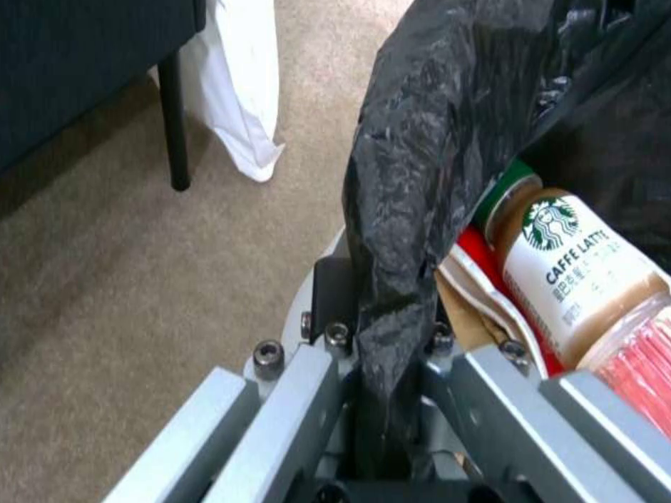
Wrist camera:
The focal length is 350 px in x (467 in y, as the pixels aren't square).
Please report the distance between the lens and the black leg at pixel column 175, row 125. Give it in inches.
around 16.6 inches
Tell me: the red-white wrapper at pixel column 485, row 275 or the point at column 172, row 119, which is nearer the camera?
the red-white wrapper at pixel column 485, row 275
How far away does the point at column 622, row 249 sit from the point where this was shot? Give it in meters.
around 0.150 meters
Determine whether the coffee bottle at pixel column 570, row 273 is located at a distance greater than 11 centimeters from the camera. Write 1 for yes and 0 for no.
1
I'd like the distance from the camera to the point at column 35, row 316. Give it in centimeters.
around 38.2 centimeters
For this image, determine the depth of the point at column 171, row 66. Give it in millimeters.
around 369 millimeters
